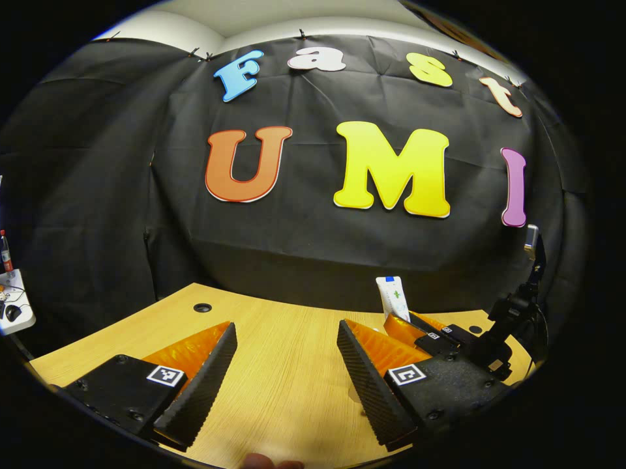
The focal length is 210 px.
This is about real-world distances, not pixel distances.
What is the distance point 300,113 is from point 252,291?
0.624m

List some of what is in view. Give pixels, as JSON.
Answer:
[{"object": "toothpaste", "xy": [394, 298]}]

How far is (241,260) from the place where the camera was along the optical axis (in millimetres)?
546

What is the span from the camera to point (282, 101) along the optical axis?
0.538 metres

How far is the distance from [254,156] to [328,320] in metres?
0.547

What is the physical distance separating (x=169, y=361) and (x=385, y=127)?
0.650 metres

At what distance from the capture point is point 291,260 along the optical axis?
0.528 meters

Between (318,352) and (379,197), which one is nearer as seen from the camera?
(318,352)

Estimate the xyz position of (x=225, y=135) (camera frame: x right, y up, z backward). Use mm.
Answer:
(-268, 365, -554)

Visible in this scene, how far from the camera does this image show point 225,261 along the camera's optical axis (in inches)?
21.76

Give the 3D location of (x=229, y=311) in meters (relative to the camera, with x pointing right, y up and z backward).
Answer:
(-0.204, -0.218, -0.453)

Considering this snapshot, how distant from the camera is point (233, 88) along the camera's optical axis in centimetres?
55.1

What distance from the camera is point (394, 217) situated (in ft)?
1.633

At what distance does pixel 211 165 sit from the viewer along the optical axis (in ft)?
1.820

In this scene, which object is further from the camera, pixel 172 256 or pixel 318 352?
pixel 172 256

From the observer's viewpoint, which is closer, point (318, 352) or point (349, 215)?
point (318, 352)

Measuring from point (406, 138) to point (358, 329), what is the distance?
1.846 ft

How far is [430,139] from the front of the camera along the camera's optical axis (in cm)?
46.6
